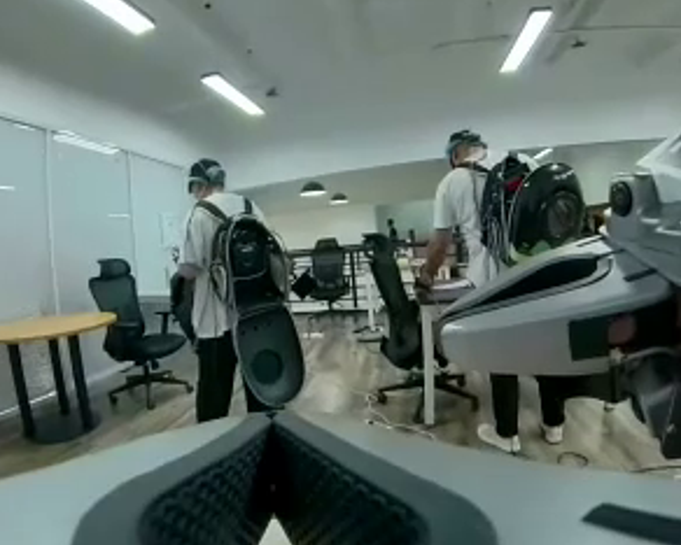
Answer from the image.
[request] Is the spot at <82, 206> less than 2 metres from the camera? Write 1 for yes and 0 for no.
[reply] 0
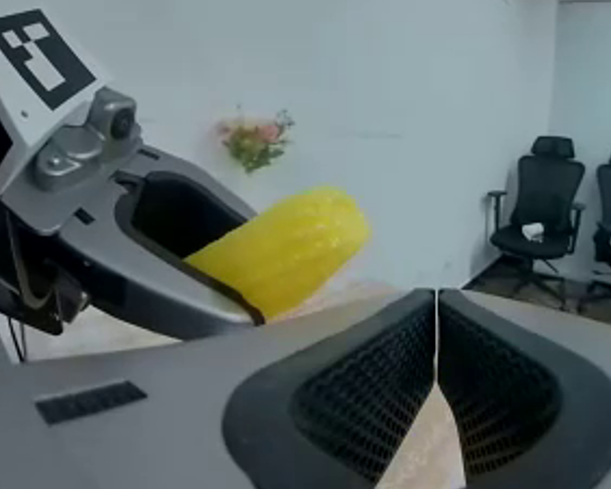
[request] Is the spot at <349, 141> less than 0.5 metres from the camera? Write 1 for yes and 0 for no.
[reply] 0
